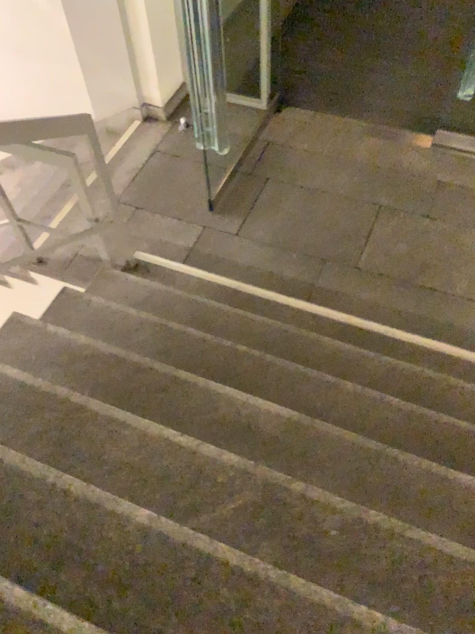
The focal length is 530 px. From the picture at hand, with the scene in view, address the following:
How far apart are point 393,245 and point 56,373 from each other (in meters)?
2.17

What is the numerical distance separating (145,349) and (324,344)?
0.86 metres

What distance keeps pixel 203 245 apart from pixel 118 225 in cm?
56

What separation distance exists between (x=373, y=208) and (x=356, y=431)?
1893 millimetres

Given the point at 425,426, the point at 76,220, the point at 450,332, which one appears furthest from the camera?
the point at 76,220

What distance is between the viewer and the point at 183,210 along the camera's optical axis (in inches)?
138

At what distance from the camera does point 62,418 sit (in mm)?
1771

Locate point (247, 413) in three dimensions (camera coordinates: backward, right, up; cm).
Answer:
(-196, 4, -38)

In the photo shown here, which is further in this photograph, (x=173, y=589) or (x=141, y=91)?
(x=141, y=91)

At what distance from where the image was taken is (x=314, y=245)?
3287mm

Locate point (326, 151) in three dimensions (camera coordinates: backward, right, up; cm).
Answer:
(-382, 65, 115)

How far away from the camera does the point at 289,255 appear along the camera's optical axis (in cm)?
324

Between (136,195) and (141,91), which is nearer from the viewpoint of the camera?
(136,195)

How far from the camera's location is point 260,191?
3.60 meters

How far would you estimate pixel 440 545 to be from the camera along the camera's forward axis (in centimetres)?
151

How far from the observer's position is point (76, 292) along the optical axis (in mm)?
2596

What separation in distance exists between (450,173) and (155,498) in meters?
3.07

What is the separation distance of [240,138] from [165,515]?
305cm

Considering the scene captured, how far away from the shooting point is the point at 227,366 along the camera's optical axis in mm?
2236

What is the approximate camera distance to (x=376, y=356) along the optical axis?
99.5 inches

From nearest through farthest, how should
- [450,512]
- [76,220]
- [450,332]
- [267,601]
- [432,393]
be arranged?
[267,601] → [450,512] → [432,393] → [450,332] → [76,220]

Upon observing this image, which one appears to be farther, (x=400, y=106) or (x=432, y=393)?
(x=400, y=106)

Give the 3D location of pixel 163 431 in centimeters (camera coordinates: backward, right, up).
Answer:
(-173, -24, -39)
